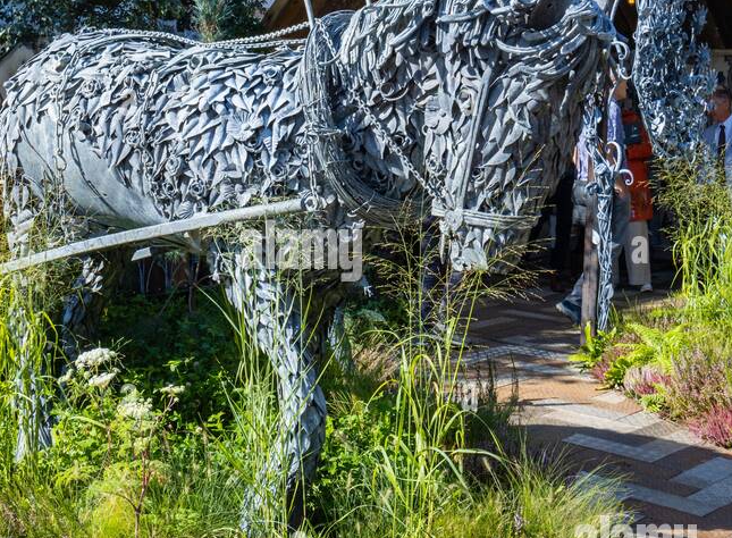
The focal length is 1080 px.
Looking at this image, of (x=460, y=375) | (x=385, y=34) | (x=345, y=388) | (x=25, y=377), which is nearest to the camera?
(x=385, y=34)

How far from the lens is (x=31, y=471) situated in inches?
158

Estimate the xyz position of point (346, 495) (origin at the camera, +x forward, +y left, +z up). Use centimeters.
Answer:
(397, 7, -83)

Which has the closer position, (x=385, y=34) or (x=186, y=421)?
(x=385, y=34)

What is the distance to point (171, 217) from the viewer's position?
389cm

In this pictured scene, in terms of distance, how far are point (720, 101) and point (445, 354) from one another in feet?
23.0

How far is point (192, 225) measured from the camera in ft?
11.5

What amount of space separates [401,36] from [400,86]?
15 cm

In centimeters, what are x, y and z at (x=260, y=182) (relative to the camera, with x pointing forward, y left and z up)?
(354, 35, 28)

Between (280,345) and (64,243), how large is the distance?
1359 millimetres

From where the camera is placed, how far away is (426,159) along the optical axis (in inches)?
129

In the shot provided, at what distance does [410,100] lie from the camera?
327 cm

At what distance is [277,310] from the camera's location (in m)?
3.57

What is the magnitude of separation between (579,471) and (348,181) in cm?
256

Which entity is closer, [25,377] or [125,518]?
[125,518]

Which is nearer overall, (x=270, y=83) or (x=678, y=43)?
(x=270, y=83)

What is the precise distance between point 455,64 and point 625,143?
746cm

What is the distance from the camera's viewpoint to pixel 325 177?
133 inches

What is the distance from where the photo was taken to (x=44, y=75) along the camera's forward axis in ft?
14.3

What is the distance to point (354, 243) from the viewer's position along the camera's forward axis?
11.4ft

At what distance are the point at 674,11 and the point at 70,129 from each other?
14.4 ft

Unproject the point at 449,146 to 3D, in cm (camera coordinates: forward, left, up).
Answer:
(318, -24, 35)

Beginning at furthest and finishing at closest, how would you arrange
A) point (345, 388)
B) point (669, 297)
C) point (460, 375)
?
1. point (669, 297)
2. point (460, 375)
3. point (345, 388)
